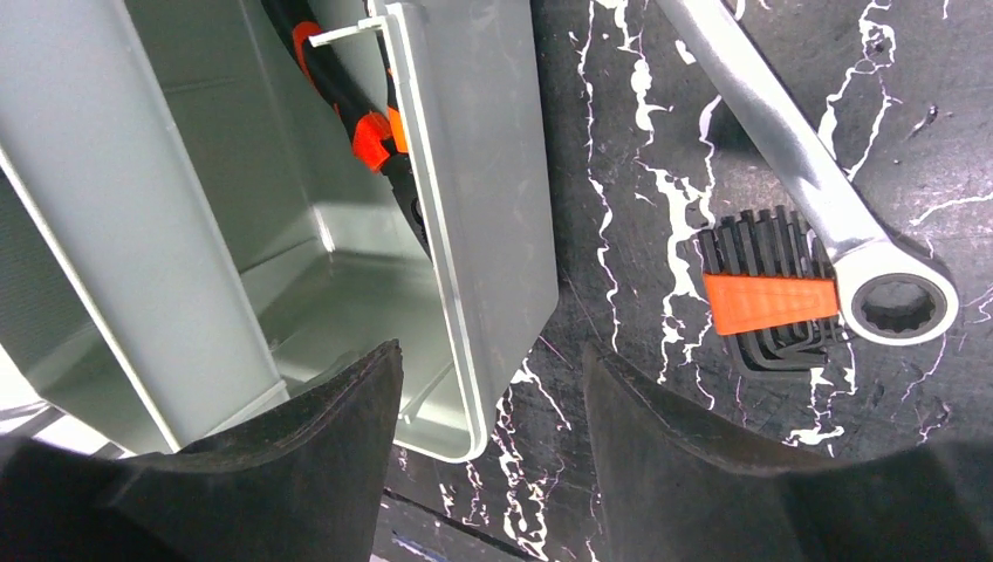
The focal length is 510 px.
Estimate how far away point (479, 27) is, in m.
0.17
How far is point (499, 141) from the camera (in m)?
0.19
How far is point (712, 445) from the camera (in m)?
0.07
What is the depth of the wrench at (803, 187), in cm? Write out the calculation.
True span ≈ 15.2 cm
Edge pixels: (676, 31), (928, 339)
Apparent span = √((928 − 676)² + (339 − 31)²) = 398 px
Distance from the camera = focal length × true span ÷ apparent span = 510 × 15.2 ÷ 398 = 19.5 cm
